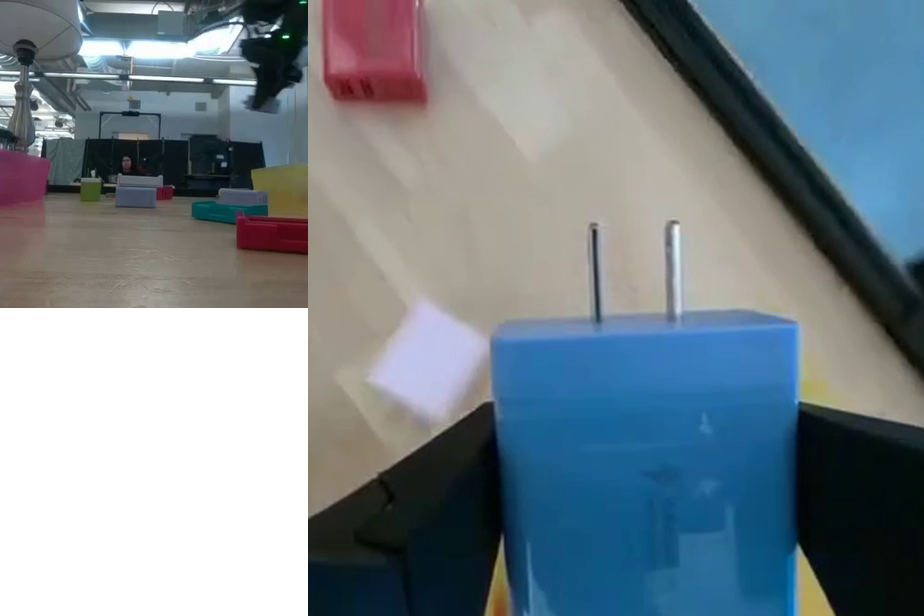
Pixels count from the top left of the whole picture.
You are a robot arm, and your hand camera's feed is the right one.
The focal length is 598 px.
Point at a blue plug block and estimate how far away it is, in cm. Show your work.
Location: (646, 432)
Edges: (503, 484), (794, 484)
Span in pixels = 794 − 503 = 291 px
True span ≈ 4.4 cm
Depth = focal length × true span / span in pixels = 598 × 4.4 / 291 = 9.0 cm
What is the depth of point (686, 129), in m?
0.325
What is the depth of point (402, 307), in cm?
28.8
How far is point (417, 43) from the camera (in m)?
0.281
